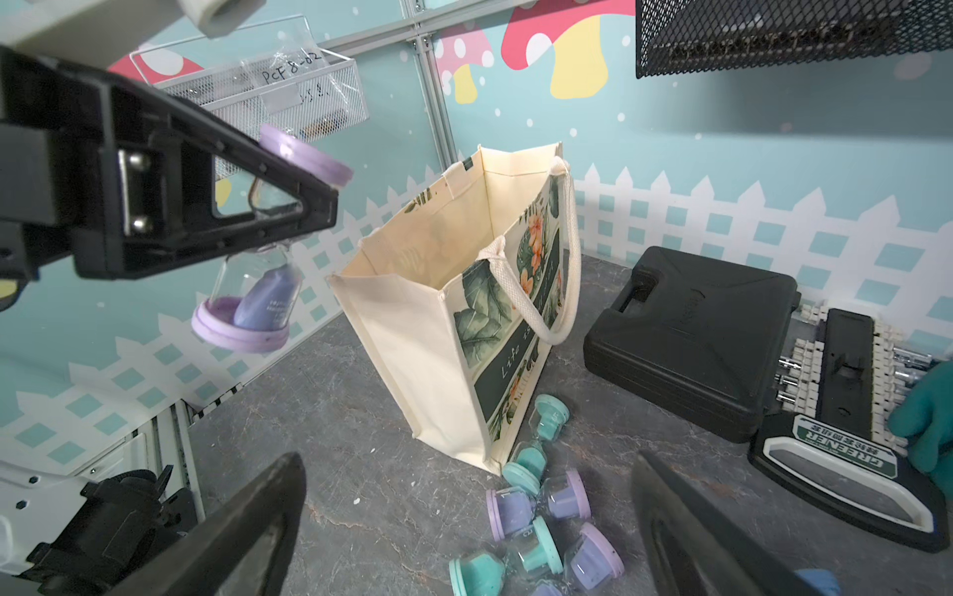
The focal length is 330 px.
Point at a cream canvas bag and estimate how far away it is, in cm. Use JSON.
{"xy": [412, 331], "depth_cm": 30.5}
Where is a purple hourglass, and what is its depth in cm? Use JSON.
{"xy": [247, 310], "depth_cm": 16.0}
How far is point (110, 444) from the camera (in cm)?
56.8
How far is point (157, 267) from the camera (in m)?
0.126
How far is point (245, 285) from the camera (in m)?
0.160
